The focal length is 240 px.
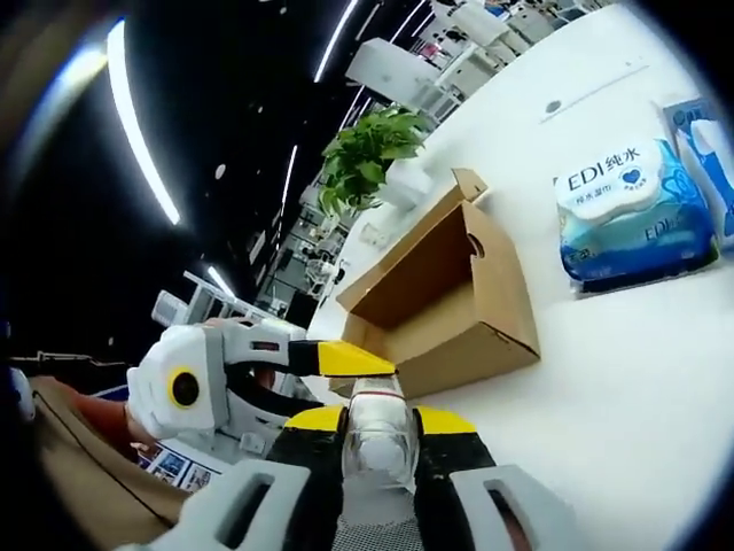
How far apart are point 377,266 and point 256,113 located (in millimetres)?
3748

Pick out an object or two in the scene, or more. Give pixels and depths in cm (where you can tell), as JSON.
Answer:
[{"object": "white table", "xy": [642, 380]}, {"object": "wet-wipe pack", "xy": [626, 214]}, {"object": "shoe box", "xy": [442, 300], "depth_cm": 34.9}, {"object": "potted plant", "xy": [367, 155], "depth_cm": 54.8}]

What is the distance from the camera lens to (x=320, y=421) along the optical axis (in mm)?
87

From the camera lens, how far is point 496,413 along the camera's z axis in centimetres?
18.6

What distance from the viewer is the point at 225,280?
4134 mm

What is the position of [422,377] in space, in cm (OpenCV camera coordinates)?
(4.2, 7.9, 22.5)

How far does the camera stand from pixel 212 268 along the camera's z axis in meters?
3.524

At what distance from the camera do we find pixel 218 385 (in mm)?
139

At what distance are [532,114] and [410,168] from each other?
1.252ft

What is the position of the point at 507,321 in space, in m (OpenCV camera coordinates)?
(0.092, 0.019, 0.157)

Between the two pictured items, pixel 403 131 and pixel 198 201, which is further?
pixel 198 201

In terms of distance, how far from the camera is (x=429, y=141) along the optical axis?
0.912 metres

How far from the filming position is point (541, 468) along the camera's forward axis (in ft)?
0.383

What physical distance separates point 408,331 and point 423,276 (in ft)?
0.346

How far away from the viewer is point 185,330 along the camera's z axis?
0.126 meters

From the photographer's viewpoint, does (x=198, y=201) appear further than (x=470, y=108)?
Yes

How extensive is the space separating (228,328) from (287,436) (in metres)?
0.113

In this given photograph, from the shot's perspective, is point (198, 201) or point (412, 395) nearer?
point (412, 395)
